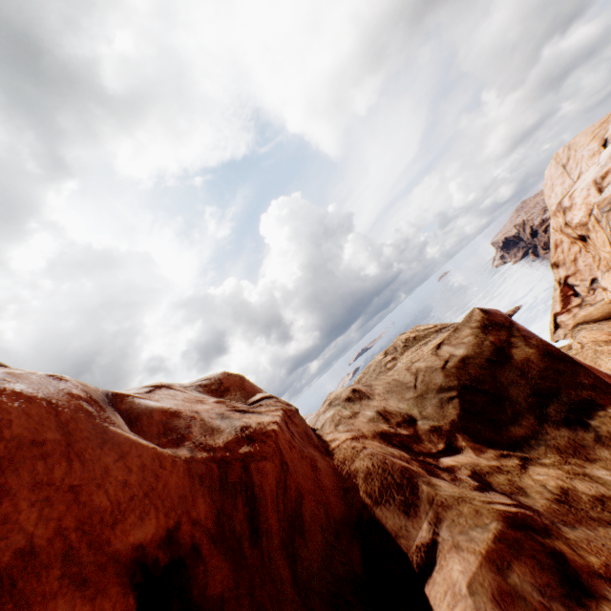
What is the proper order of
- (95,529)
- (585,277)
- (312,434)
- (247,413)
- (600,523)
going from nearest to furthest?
(95,529), (600,523), (247,413), (312,434), (585,277)

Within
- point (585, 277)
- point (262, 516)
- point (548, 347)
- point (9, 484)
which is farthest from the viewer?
point (585, 277)

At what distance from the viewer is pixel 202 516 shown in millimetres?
3570

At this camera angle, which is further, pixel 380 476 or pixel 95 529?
pixel 380 476

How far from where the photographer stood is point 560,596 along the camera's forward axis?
3205 millimetres

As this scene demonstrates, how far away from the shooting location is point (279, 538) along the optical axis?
3988 mm

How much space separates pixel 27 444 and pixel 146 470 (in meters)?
1.22

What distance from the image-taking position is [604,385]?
21.1 feet

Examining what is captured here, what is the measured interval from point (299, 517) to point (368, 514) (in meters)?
1.21

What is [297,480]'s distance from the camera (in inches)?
190

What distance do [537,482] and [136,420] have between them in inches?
272

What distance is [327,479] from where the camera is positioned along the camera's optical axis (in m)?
5.40

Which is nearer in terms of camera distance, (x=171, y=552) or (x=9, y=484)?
(x=9, y=484)

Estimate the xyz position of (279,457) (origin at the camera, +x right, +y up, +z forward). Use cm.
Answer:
(-41, -235, 471)

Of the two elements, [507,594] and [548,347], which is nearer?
[507,594]

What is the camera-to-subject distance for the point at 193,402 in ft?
21.7

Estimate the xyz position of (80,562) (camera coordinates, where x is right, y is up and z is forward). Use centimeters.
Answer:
(-180, -206, 244)

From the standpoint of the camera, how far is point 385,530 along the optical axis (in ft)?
15.0

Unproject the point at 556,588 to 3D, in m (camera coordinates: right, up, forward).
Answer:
(2.68, -3.03, 3.27)

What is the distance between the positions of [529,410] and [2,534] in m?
8.56

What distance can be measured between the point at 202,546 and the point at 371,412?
20.5 feet

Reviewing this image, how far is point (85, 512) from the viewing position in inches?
108

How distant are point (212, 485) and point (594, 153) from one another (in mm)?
62977
